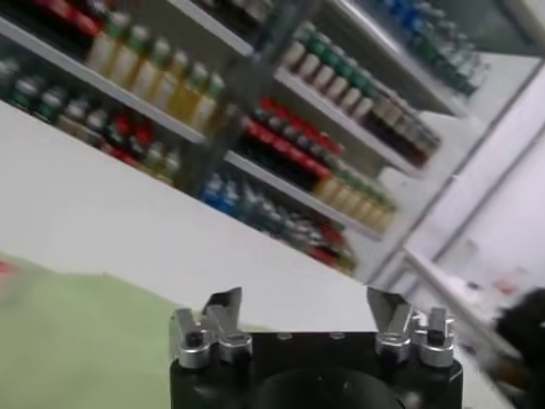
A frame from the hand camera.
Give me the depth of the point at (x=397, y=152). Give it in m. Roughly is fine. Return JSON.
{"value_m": 1.5}
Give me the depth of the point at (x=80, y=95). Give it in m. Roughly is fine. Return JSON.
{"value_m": 1.3}
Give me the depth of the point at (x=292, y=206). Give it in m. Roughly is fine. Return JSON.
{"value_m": 1.6}
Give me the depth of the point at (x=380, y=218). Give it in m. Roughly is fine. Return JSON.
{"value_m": 1.6}
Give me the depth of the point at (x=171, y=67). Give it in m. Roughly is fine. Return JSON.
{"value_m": 1.2}
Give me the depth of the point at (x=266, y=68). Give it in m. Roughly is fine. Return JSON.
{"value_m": 1.1}
